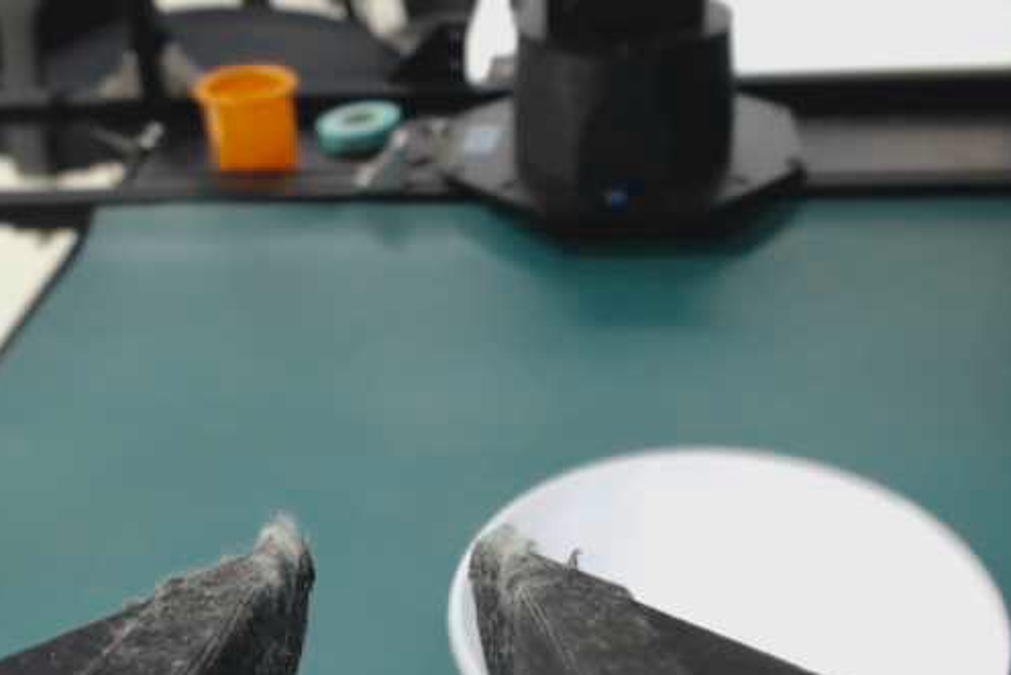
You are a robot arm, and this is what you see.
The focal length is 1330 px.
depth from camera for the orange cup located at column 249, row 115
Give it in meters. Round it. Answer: Around 0.82m.
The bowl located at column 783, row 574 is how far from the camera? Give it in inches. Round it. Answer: Around 17in.
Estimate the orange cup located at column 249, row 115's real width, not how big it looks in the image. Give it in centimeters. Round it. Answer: Around 6cm.
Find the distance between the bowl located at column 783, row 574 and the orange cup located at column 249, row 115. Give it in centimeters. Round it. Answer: Around 51cm.
